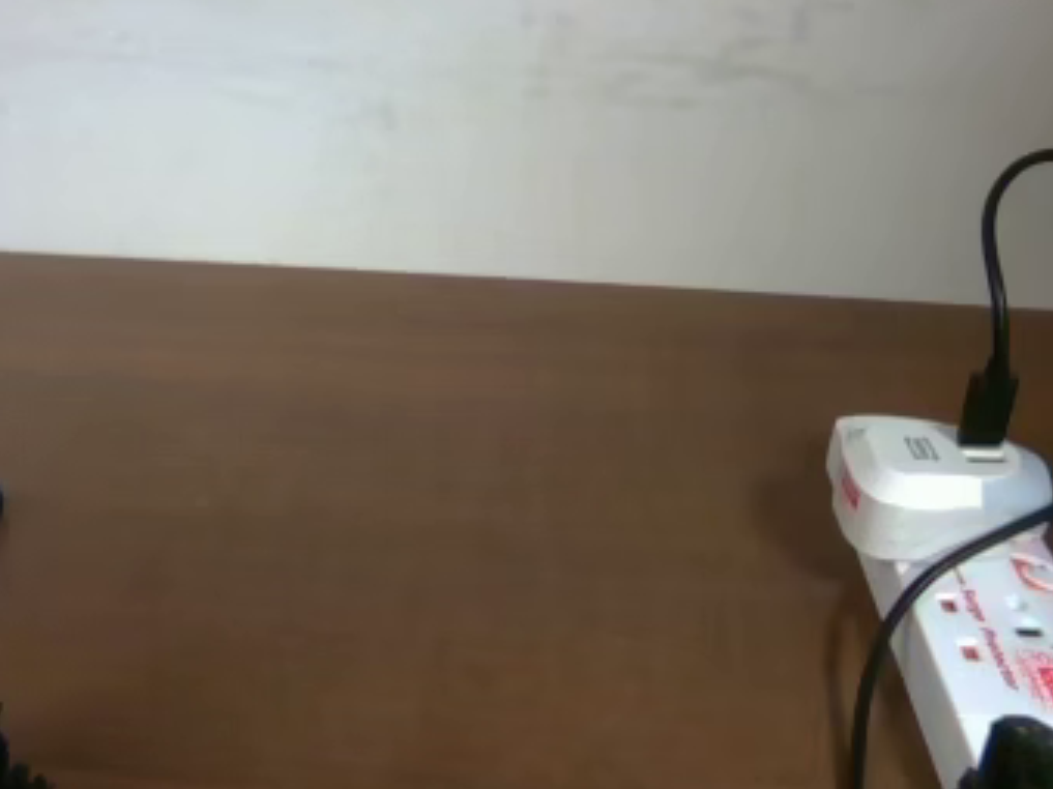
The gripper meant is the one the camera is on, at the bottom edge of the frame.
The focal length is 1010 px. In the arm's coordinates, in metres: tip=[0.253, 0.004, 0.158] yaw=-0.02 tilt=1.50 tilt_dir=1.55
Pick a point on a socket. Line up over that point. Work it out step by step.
Socket: at (1035, 672)
Going straight down, the gripper lands: below the picture
Gap right in the picture: about 0.168 m
Gap up in the picture: about 0.163 m
Picture right, in the arm's axes = (cos(yaw), sin(yaw)) = (cos(-0.02), sin(-0.02)) = (1.000, -0.020)
Picture up, in the arm's axes = (-sin(yaw), cos(yaw)) = (0.020, 1.000)
Move = gap right * picture right + gap up * picture up = 0.168 * (1.000, -0.020) + 0.163 * (0.020, 1.000) = (0.171, 0.160) m
New position = tip + move = (0.253, 0.004) + (0.171, 0.160) = (0.424, 0.164) m
Length of the move = sqrt(0.171^2 + 0.160^2) = 0.234 m
Already lined up (within 0.02 m)? 0.234 >= 0.02, so no
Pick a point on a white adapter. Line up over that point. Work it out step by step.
White adapter: at (942, 473)
Going straight down, the gripper lands: below the picture
Gap right in the picture: about 0.154 m
Gap up in the picture: about 0.224 m
Picture right, in the arm's axes = (cos(yaw), sin(yaw)) = (cos(-0.02), sin(-0.02)) = (1.000, -0.020)
Picture up, in the arm's axes = (-sin(yaw), cos(yaw)) = (0.020, 1.000)
Move = gap right * picture right + gap up * picture up = 0.154 * (1.000, -0.020) + 0.224 * (0.020, 1.000) = (0.158, 0.221) m
New position = tip + move = (0.253, 0.004) + (0.158, 0.221) = (0.411, 0.225) m
Length of the move = sqrt(0.158^2 + 0.221^2) = 0.272 m
Already lined up (within 0.02 m)? 0.272 >= 0.02, so no
